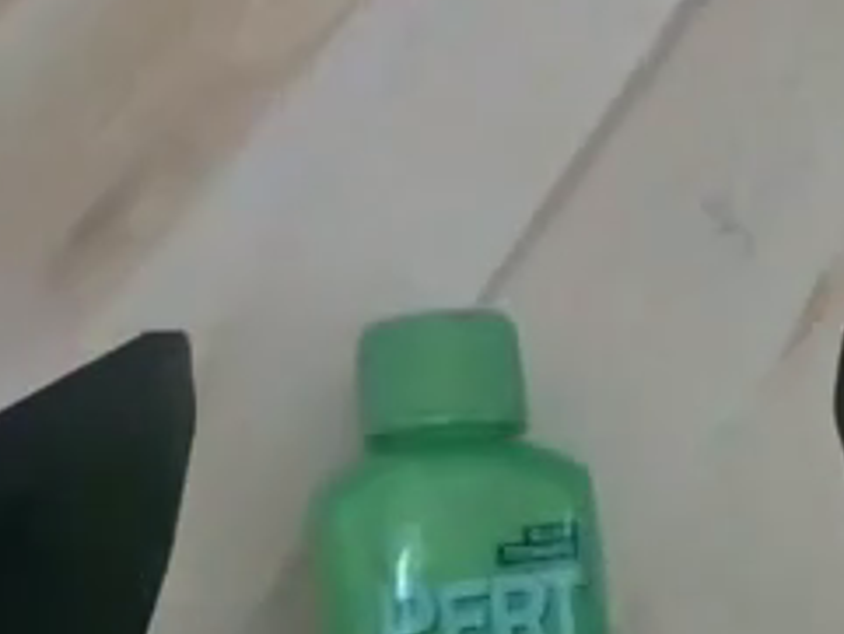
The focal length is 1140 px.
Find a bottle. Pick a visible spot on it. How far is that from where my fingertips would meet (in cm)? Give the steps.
Where the fingertips would meet: at (533, 377), depth: about 11.0 cm
Bottle: at (450, 586), depth: about 14.2 cm
Forward = object depth - fingertip depth = 14.2 - 11.0 = 3.2 cm
Right of the fingertips: about -0.7 cm
Down from the fingertips: about 3.2 cm
Straight-line distance = sqrt(forward^2 + right^2 + down^2) = sqrt(3.2^2 + (-0.7)^2 + 3.2^2) = 4.6 cm
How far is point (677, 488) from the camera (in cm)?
17.3
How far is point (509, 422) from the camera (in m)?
0.159
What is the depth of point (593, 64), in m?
0.199
